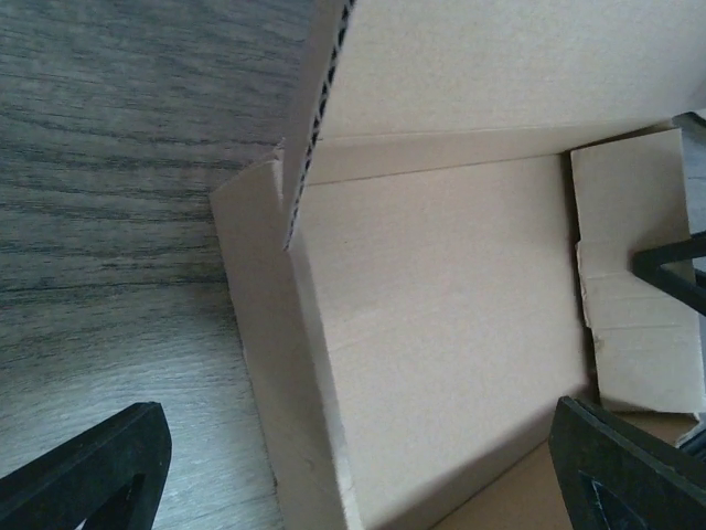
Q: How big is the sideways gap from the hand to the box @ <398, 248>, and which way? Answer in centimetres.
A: right: 1.9 cm
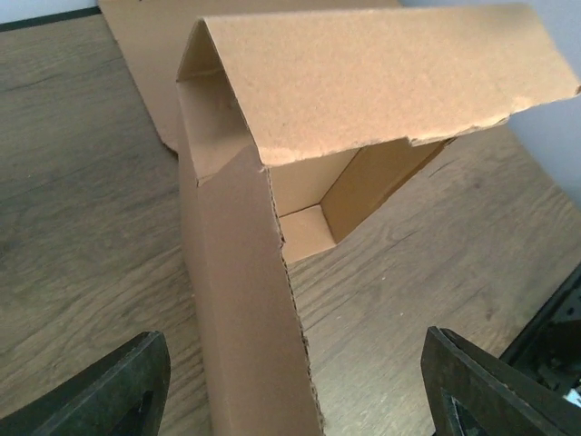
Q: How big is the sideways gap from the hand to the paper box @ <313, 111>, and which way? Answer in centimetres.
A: right: 0.6 cm
